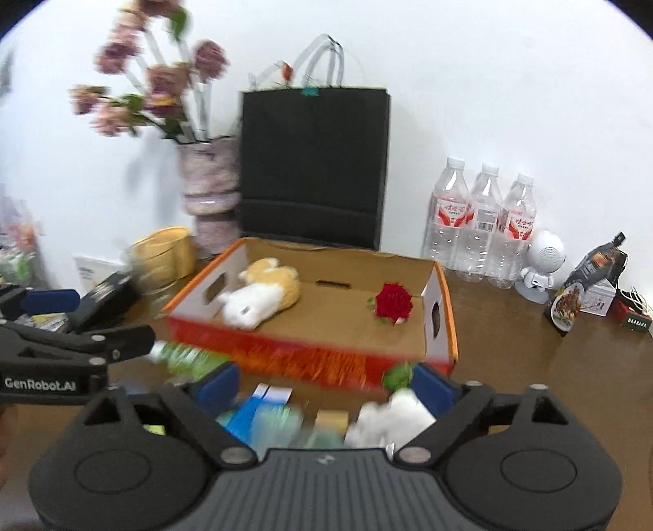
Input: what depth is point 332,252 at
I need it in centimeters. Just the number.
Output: 48.1
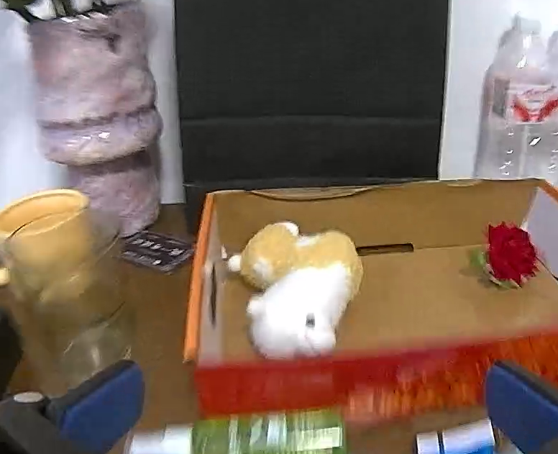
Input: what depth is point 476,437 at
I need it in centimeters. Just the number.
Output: 28.3
